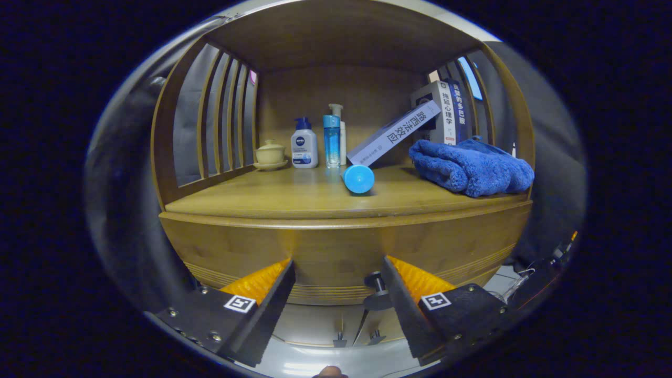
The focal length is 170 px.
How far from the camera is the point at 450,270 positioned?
0.514 feet

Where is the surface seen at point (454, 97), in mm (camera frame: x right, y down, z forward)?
(258, -253, 257)

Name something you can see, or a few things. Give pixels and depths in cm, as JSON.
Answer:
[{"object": "saucer", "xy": [271, 167], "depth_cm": 38.0}, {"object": "countertop", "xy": [294, 197], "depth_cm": 17.8}, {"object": "blue bottle", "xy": [332, 139], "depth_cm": 38.9}, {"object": "leaning book", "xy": [394, 134], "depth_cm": 30.1}, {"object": "folded blue towel", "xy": [470, 168], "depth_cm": 14.6}, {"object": "white pump bottle", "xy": [304, 147], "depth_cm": 37.8}]

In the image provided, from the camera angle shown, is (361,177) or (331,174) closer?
(361,177)

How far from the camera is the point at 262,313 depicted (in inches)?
2.37

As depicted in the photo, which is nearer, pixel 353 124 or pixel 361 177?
pixel 361 177

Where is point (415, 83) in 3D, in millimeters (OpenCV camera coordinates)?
(240, -416, 396)

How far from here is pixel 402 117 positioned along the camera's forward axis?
329 millimetres

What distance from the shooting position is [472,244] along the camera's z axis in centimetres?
14.7

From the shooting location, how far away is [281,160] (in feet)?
1.320

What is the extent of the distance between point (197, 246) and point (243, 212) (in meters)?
0.088

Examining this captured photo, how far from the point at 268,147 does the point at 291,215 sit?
296 millimetres

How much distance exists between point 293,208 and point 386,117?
17.36 inches

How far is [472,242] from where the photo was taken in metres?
0.146

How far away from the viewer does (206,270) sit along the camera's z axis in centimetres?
14.7

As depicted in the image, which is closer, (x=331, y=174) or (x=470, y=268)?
(x=470, y=268)

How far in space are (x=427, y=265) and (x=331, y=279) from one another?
3.91 inches

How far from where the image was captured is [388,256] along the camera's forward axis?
5.45 inches
